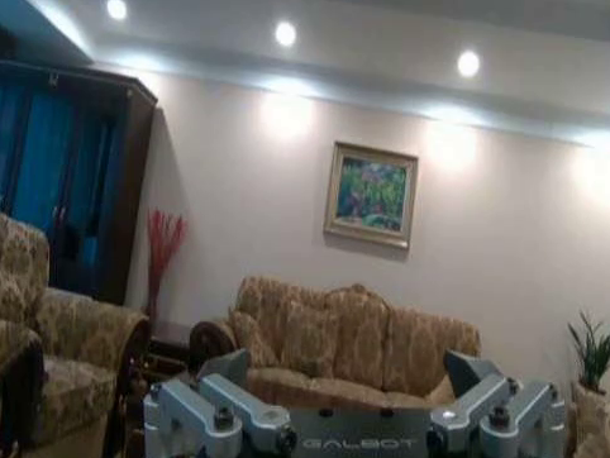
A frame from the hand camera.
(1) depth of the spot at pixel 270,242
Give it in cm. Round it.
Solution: About 383cm
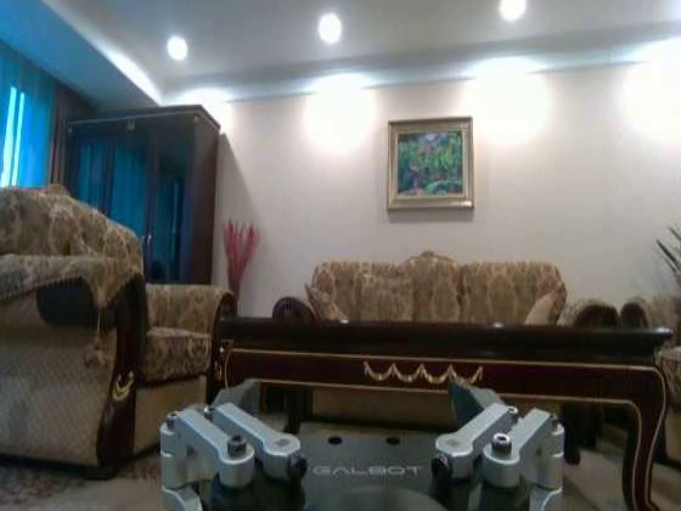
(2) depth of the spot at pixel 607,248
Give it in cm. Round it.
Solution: About 331cm
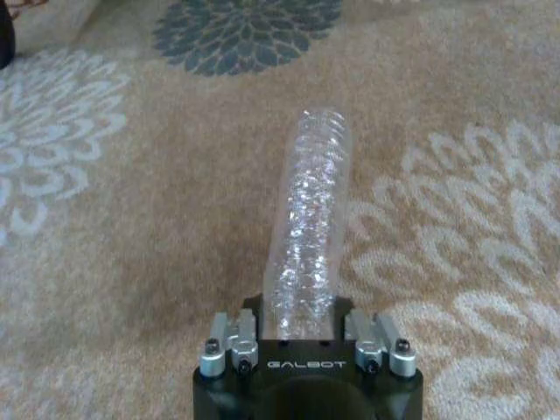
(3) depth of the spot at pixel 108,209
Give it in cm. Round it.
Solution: About 33cm
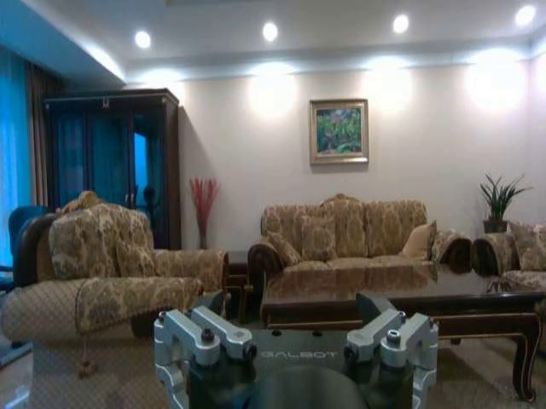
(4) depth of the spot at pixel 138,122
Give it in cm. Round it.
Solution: About 340cm
